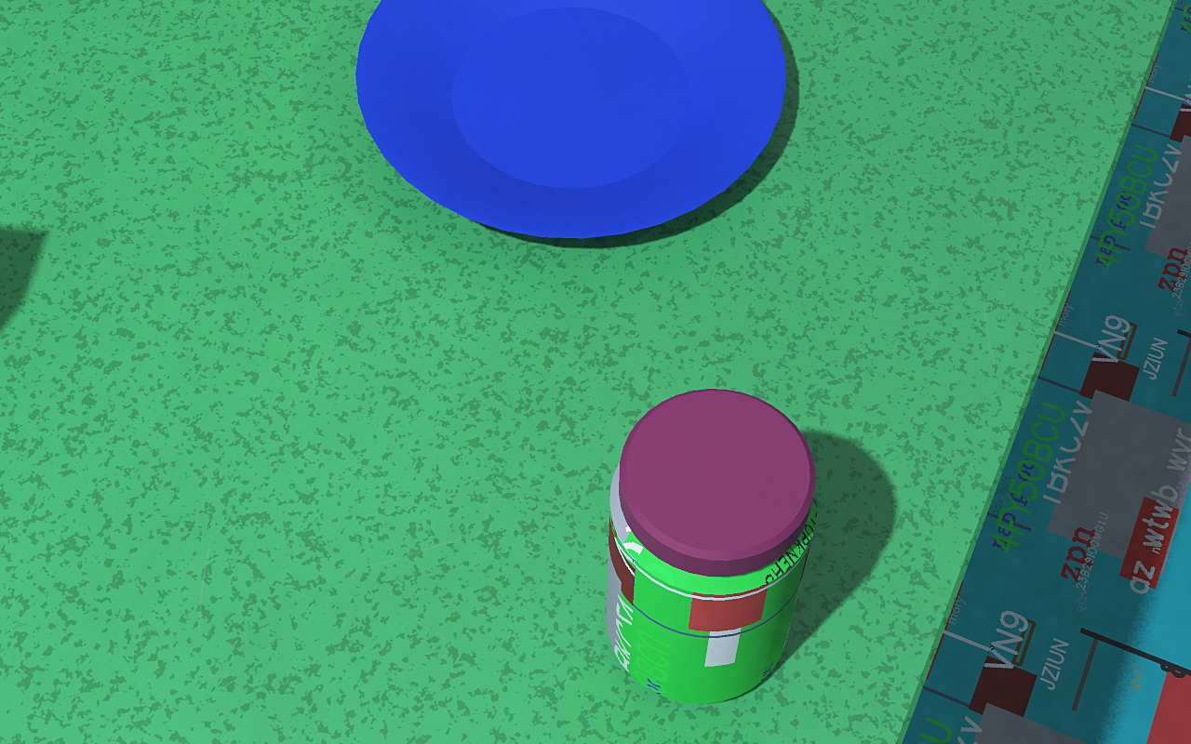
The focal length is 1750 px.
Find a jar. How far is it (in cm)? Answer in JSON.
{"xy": [707, 543], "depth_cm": 51.6}
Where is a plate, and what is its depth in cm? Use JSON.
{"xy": [570, 106], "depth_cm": 75.0}
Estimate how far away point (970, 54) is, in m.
0.773
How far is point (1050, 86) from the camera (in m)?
0.763
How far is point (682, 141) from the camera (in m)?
0.738
